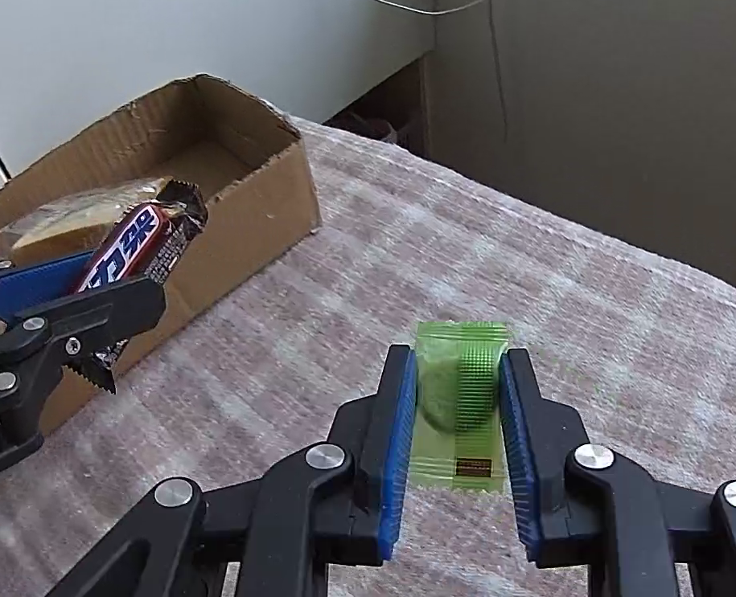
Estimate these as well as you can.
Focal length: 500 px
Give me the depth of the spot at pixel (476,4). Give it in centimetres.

Depth: 59.9 centimetres.

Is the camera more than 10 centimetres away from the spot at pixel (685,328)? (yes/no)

yes

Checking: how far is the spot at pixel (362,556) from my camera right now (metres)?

Roughly 0.072 metres.

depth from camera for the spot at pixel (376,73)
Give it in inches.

Maybe 25.3 inches.

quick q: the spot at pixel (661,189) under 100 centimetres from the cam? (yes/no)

yes

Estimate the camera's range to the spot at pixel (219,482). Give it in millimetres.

About 213 millimetres from the camera.

